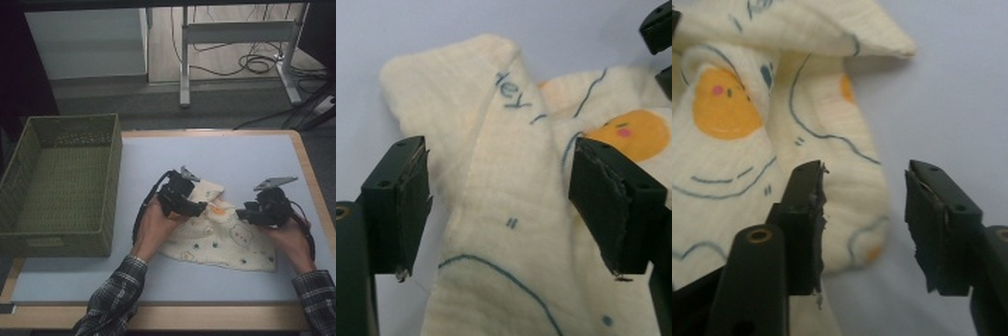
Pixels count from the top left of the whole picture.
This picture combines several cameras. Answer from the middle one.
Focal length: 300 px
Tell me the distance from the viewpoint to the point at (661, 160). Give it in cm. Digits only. 11.9
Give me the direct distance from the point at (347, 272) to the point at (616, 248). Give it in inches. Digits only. 2.5
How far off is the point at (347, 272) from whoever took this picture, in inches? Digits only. 2.1
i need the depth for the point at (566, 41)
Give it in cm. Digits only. 20.1
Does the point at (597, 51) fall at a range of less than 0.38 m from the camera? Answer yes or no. Yes
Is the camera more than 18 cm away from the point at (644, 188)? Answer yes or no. No
